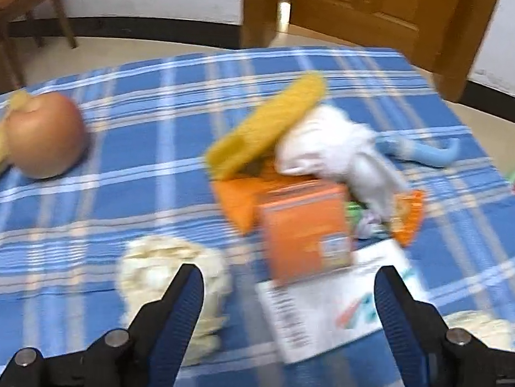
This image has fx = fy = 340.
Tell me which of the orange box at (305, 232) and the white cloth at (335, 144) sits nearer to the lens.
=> The orange box
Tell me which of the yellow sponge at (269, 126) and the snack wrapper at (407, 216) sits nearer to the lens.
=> The yellow sponge
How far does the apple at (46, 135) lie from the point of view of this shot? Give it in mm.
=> Around 200mm
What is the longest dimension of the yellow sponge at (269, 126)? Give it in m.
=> Around 0.100m
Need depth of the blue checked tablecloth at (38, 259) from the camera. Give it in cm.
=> Around 18.6cm
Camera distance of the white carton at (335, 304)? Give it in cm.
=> Around 17.6cm
